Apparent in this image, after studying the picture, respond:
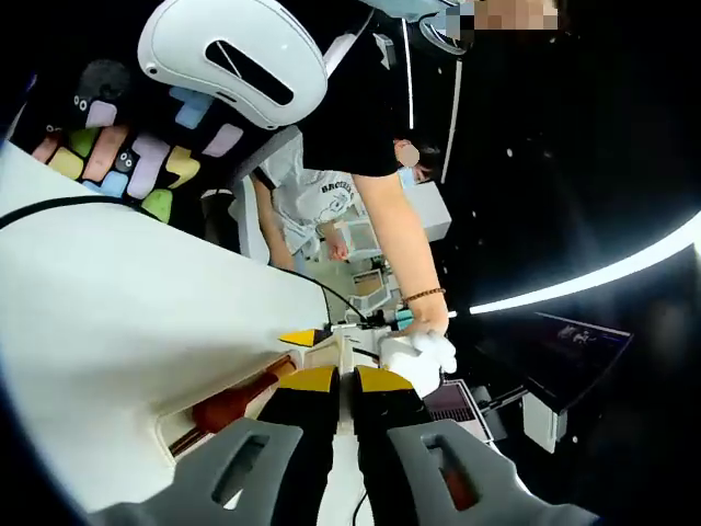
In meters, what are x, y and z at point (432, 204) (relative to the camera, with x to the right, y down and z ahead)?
(1.824, -1.257, 4.628)

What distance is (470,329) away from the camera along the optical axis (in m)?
4.18

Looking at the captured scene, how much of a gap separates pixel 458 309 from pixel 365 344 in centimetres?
548.6

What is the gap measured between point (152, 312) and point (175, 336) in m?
0.03

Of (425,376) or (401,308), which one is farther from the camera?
(401,308)

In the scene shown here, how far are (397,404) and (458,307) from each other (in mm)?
5639

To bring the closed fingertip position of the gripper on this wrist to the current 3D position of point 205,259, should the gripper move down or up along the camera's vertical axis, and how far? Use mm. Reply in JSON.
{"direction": "up", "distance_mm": 59}

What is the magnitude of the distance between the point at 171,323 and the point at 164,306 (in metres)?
0.01

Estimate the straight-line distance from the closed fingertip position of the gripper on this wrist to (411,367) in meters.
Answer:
0.10

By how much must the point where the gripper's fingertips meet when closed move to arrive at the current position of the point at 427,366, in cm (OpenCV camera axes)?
(6.6, 4.5, 7.0)

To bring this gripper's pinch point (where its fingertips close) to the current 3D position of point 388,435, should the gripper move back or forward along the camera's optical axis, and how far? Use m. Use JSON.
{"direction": "back", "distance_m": 0.075}

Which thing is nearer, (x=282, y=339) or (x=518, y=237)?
(x=282, y=339)

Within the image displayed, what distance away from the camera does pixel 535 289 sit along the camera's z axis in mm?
2382

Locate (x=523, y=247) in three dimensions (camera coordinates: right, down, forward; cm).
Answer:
(245.6, -21.9, 254.2)

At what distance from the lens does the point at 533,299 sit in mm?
2070

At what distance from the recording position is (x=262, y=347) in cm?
25.9

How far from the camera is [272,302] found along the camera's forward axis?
1.041 feet

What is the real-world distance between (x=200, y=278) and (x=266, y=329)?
0.12m

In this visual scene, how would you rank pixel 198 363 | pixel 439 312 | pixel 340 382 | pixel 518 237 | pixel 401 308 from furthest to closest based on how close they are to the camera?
pixel 401 308 > pixel 518 237 > pixel 439 312 > pixel 198 363 > pixel 340 382

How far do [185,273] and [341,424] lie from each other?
175 millimetres

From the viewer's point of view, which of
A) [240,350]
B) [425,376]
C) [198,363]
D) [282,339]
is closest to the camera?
[198,363]

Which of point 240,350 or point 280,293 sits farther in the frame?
point 280,293

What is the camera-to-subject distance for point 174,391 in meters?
0.12

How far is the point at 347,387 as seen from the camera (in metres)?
0.10

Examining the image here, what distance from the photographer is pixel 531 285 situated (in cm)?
244.9

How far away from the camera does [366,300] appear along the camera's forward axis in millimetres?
2724

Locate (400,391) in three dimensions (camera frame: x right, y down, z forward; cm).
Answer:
(2.1, 5.2, 8.1)
